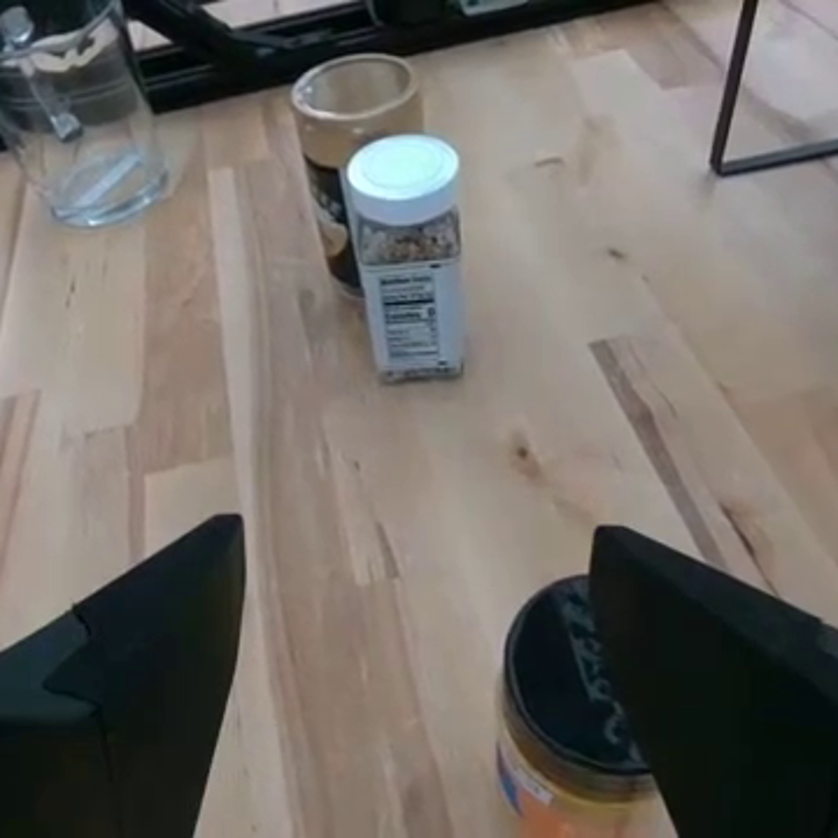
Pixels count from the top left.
[INFO] width of the white-lidded jar at pixel column 403, row 166 in scene: 42mm
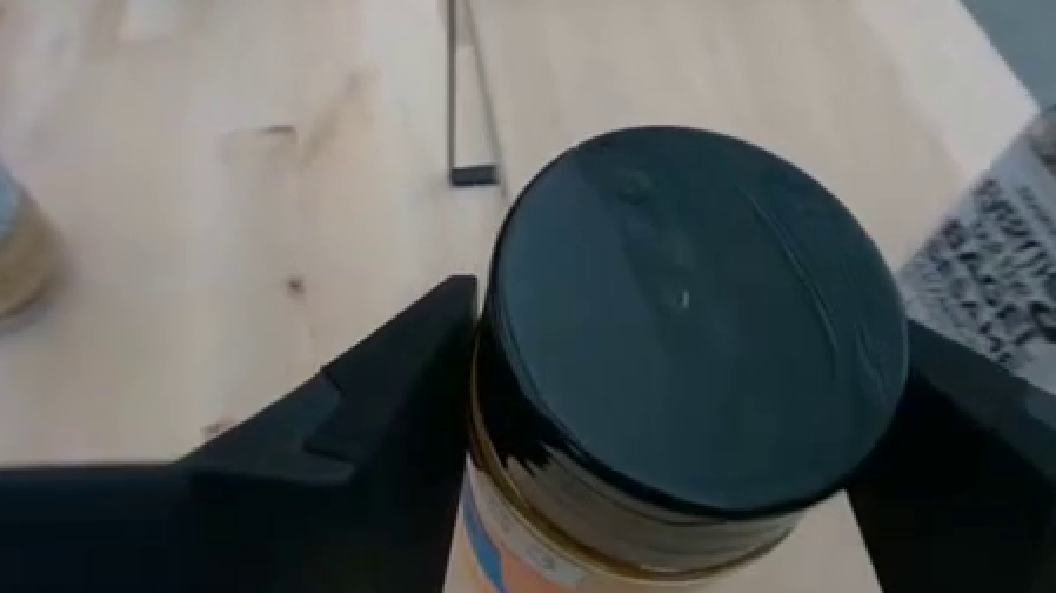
[INFO] width of the black lid at pixel column 699, row 321 in scene: 42mm
